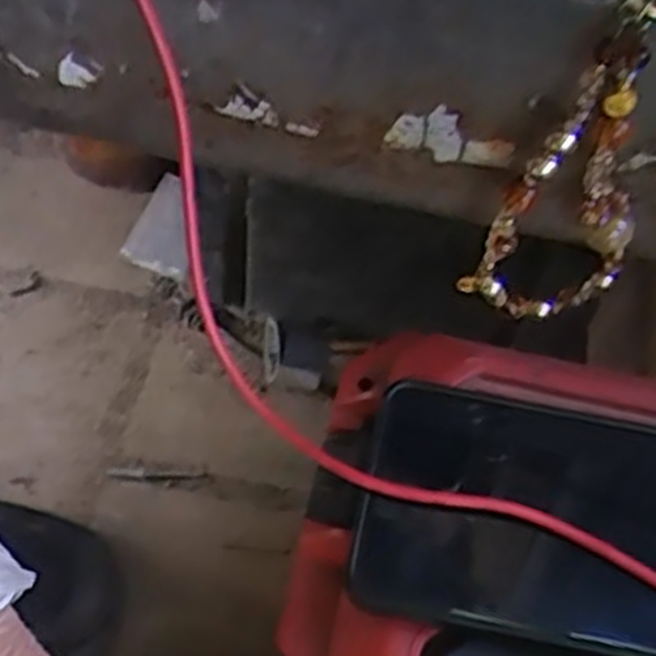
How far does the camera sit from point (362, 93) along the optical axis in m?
0.299

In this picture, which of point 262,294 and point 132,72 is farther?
point 262,294

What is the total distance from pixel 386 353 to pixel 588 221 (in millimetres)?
94

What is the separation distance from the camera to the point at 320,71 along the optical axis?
0.297 meters

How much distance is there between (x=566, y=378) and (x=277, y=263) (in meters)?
0.204

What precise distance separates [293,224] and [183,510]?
0.512 ft

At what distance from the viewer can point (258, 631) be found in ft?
1.545

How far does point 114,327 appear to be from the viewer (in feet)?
1.833

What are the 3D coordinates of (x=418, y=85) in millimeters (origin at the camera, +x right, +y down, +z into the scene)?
(26, -70, 292)

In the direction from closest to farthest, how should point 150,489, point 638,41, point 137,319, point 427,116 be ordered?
point 638,41 < point 427,116 < point 150,489 < point 137,319

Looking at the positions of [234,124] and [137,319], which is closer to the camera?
[234,124]

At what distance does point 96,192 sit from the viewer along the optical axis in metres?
0.613

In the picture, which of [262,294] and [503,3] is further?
[262,294]

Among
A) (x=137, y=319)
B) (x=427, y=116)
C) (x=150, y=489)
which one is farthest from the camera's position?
(x=137, y=319)

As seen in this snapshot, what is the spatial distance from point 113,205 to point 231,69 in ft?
1.040

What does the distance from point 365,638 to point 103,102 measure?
192 mm

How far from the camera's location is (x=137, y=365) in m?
0.544

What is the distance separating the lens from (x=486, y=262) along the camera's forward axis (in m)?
0.328

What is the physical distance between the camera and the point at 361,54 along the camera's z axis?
0.935 feet

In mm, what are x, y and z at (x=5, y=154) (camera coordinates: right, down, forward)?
(-200, -107, 622)

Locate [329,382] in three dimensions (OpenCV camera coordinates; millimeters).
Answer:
(1, 30, 549)

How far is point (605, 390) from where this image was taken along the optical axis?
351 mm

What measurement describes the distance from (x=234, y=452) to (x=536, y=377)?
0.207m
